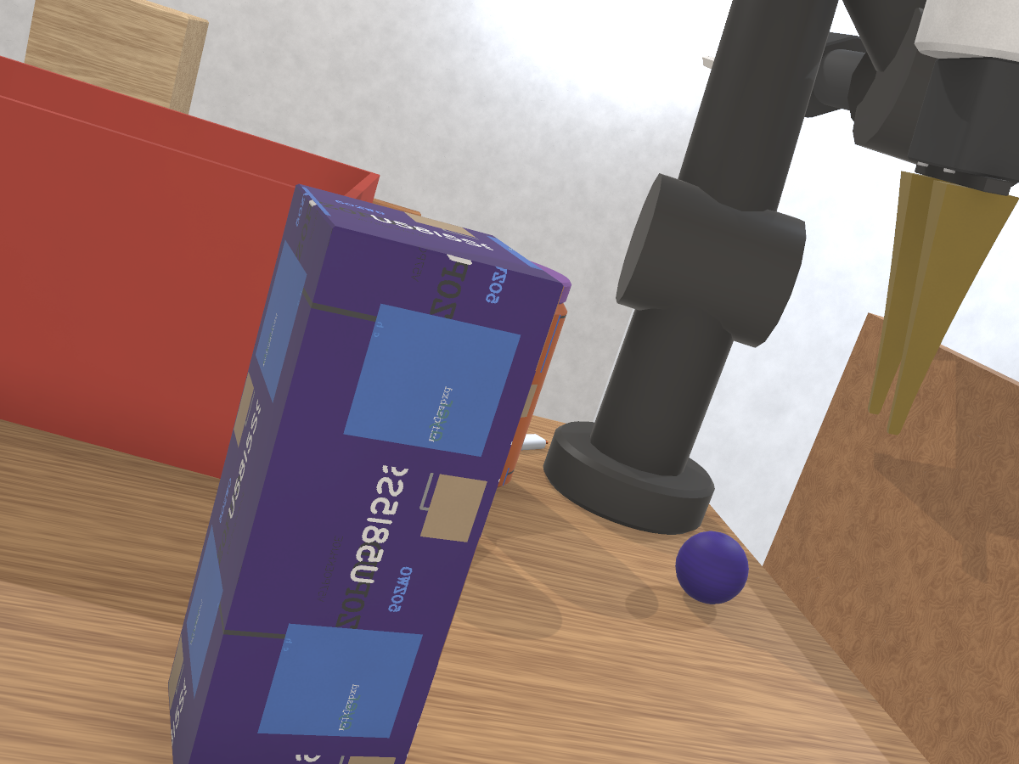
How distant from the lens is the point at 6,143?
517mm

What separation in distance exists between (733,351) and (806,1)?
1214 millimetres

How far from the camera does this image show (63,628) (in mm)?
399

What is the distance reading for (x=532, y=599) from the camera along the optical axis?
0.550 metres

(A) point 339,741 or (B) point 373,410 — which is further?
(A) point 339,741

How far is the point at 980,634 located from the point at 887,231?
1282 mm

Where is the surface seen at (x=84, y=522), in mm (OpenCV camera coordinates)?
(-202, 67, 481)

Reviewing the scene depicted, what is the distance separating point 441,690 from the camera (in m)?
0.440

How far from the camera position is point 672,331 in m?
0.688

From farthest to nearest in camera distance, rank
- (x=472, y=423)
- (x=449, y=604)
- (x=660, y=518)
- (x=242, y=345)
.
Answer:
(x=660, y=518) → (x=242, y=345) → (x=449, y=604) → (x=472, y=423)

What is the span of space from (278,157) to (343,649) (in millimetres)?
469

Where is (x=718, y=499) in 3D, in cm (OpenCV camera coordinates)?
(40.7, 22.9, 196.4)

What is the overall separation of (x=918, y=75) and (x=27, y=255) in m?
0.542

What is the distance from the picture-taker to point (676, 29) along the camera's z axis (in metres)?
3.739

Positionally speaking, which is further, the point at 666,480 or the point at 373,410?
the point at 666,480

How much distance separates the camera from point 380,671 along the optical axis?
0.335 meters

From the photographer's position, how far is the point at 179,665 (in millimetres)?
370
